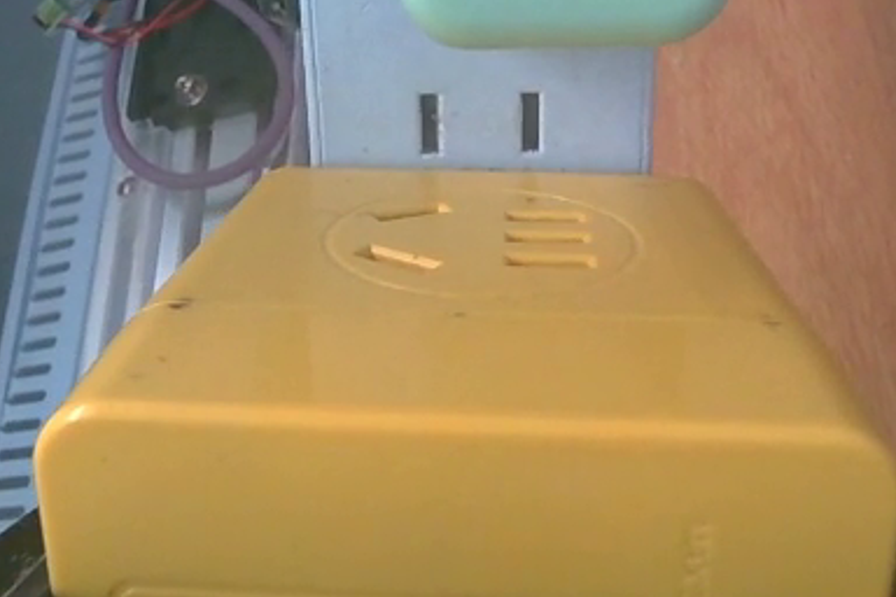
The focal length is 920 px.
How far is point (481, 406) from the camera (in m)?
0.061
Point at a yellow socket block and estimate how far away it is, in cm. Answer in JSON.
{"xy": [463, 455], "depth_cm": 6.0}
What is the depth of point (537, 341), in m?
0.070
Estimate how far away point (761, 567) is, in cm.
6.1
